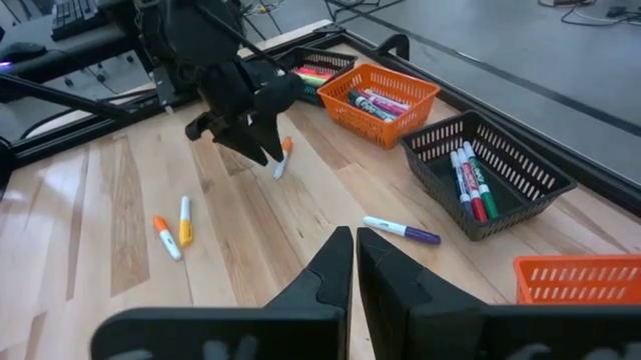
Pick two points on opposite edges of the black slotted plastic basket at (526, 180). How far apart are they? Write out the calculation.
True size ≈ 15.4 cm
Edges: (440, 122), (529, 217)
Size in the image = √((529 − 440)² + (217 − 122)²) = 130 px
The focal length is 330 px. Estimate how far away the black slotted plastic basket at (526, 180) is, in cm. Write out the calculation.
Depth = focal length × true size / size in the image = 330 × 15.4 / 130 = 39.1 cm
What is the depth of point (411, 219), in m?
0.38
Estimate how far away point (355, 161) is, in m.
0.47
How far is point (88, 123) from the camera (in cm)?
65.0
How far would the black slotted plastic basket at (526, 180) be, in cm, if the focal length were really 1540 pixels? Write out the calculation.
Depth = focal length × true size / size in the image = 1540 × 15.4 / 130 = 182.4 cm
